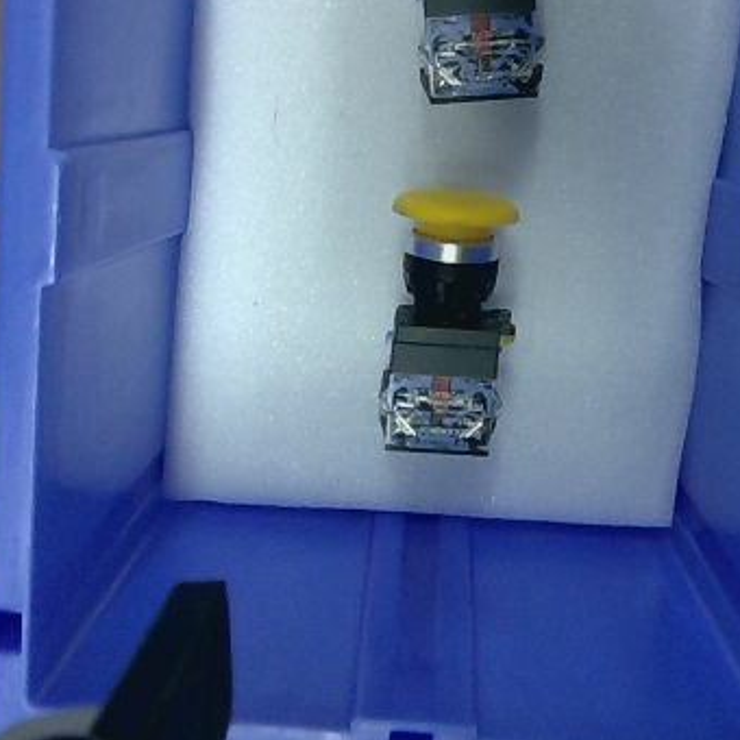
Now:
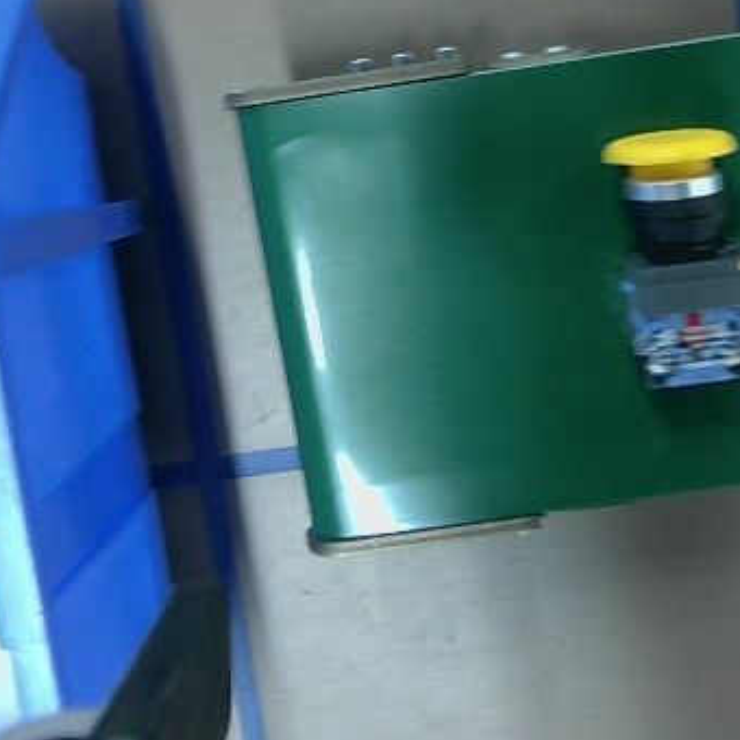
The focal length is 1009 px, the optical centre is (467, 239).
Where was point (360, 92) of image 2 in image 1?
out of view
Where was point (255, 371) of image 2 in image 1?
out of view
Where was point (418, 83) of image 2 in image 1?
out of view
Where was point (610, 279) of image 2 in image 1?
out of view
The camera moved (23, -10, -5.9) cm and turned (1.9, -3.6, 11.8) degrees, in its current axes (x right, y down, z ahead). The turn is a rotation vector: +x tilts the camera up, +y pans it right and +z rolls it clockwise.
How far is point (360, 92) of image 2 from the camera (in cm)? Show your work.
Same point in image 1: out of view, so can't triangulate
Estimated depth ≈ 32.9 cm
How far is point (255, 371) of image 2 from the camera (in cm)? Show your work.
Same point in image 1: out of view, so can't triangulate
Estimated depth ≈ 41.1 cm
